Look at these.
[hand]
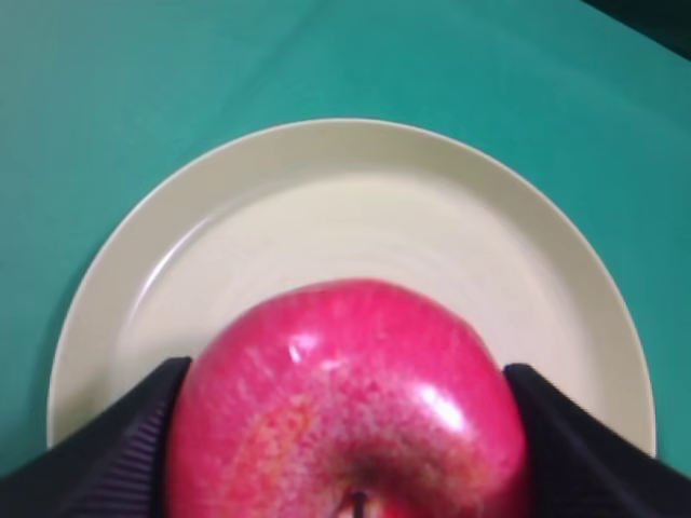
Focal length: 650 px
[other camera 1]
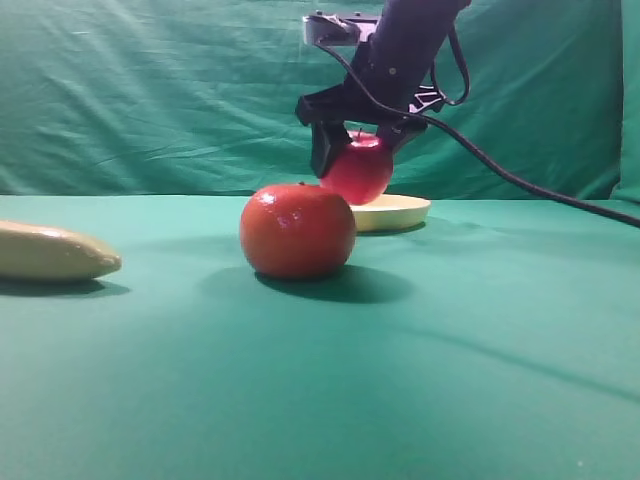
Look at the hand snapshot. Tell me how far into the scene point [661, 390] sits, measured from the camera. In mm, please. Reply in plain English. Looks like 234 millimeters.
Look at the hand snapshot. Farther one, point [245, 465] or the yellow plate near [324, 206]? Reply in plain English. The yellow plate near [324, 206] is more distant.
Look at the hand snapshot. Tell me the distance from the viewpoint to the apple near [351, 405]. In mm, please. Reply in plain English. That's 92 millimeters.
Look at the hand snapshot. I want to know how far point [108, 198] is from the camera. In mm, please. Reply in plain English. Estimated at 231 millimeters.
